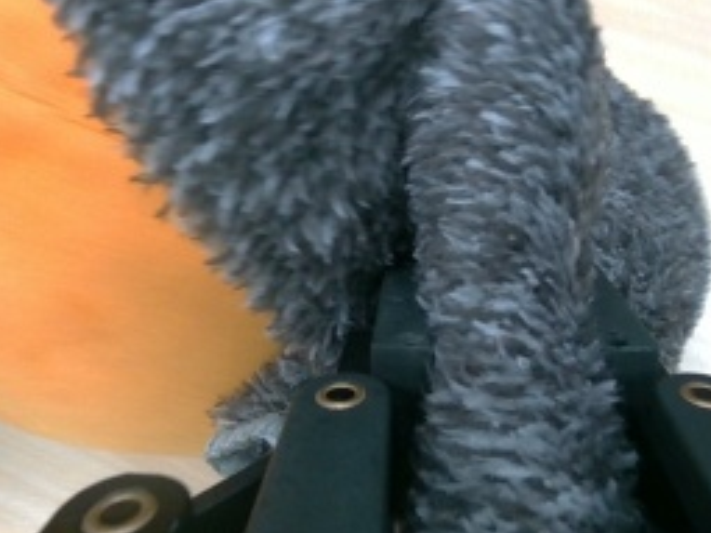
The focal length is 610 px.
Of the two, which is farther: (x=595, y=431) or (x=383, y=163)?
(x=383, y=163)

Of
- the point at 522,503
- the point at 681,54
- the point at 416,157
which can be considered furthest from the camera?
the point at 681,54

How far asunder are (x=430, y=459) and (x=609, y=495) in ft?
0.07

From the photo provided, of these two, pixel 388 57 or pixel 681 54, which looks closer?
pixel 388 57

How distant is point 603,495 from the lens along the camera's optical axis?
0.07 metres

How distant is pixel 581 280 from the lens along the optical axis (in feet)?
0.27

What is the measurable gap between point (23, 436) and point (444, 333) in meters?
0.14

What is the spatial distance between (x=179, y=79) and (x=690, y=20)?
0.701ft

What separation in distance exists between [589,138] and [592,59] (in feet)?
0.04

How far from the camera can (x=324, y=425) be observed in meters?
0.07

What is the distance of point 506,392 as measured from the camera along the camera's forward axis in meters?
0.07

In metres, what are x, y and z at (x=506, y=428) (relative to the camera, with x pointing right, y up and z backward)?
(0.017, -0.019, -0.068)

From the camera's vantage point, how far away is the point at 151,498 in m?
0.06

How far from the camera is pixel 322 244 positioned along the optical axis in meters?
0.09

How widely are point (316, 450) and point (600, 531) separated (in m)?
0.03

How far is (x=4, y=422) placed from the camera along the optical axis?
0.551 ft

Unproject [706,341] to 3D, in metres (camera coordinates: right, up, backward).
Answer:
(0.100, -0.022, -0.161)

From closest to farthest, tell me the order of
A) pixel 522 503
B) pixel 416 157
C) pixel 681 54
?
pixel 522 503
pixel 416 157
pixel 681 54

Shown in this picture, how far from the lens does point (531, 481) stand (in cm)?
6.4

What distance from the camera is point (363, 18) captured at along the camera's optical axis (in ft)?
0.27

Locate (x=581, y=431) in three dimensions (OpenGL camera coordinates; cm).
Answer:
(2.6, -1.9, -6.8)

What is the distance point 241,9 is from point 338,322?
4.7cm

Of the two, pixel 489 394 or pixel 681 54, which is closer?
pixel 489 394
